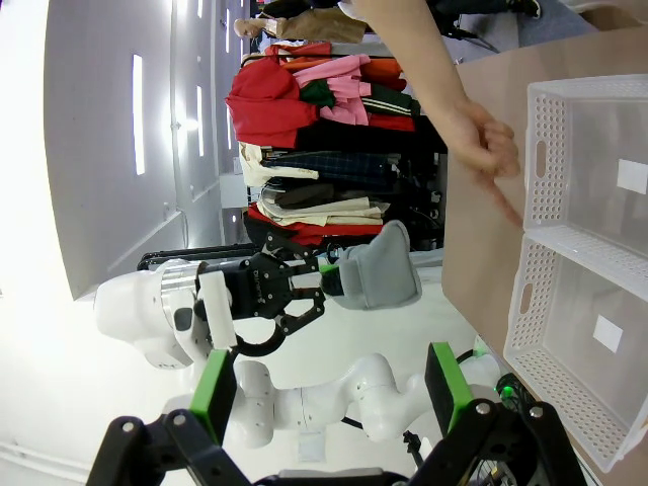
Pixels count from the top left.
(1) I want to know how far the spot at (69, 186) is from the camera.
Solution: 176 centimetres
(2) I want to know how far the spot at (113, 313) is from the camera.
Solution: 43 centimetres
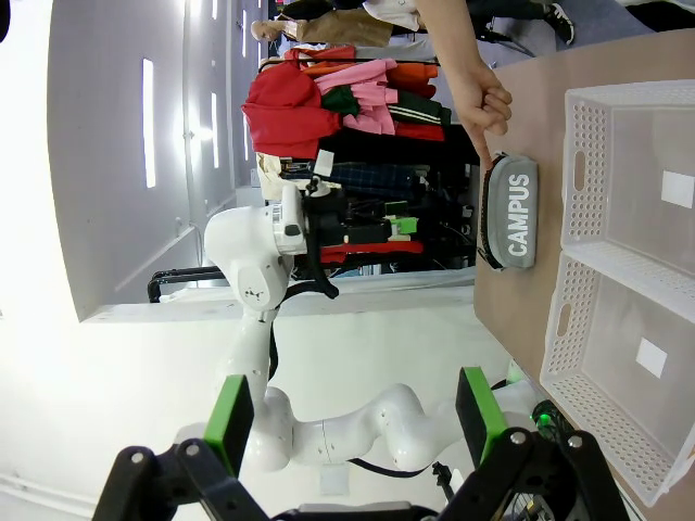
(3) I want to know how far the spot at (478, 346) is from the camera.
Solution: 204 centimetres
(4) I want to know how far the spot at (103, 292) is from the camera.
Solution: 208 centimetres
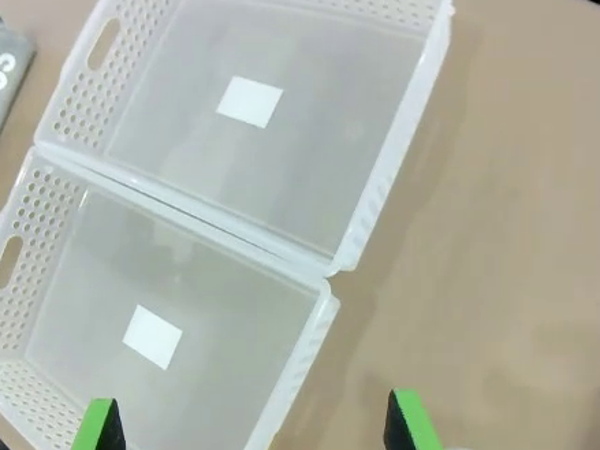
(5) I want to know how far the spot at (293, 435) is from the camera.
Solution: 33 centimetres
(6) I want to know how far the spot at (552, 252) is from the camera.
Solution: 30 centimetres
